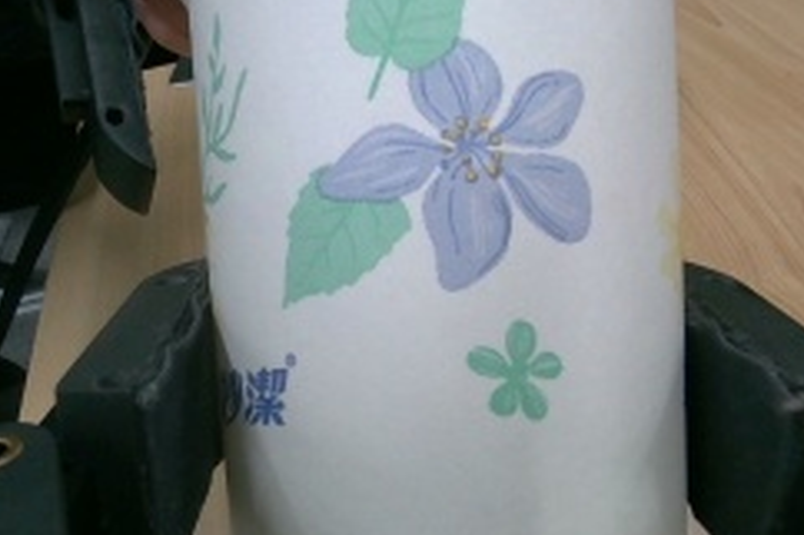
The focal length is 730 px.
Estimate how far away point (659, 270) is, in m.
0.076
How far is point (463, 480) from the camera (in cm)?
6.9
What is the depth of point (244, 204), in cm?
7.7
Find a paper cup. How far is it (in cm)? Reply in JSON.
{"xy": [430, 14], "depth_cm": 6.8}
